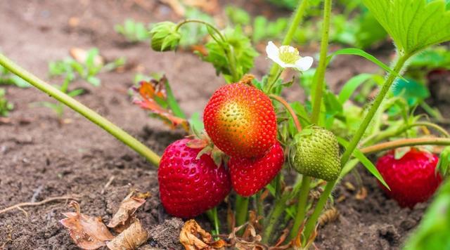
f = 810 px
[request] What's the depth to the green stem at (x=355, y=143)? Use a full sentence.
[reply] The z-distance from the camera to the green stem at (x=355, y=143) is 359mm.
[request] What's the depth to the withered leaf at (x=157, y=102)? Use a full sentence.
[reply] The z-distance from the camera to the withered leaf at (x=157, y=102) is 445mm.
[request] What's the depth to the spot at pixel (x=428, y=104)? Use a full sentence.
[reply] The z-distance from the camera to the spot at pixel (x=428, y=104) is 575mm.
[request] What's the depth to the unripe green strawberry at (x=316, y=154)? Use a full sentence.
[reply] The z-distance from the camera to the unripe green strawberry at (x=316, y=154) is 345mm.
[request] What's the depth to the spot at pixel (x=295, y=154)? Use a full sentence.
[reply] The z-distance from the camera to the spot at pixel (x=295, y=154) is 350mm.
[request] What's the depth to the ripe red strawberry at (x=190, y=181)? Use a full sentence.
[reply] The z-distance from the camera to the ripe red strawberry at (x=190, y=181) is 374mm.
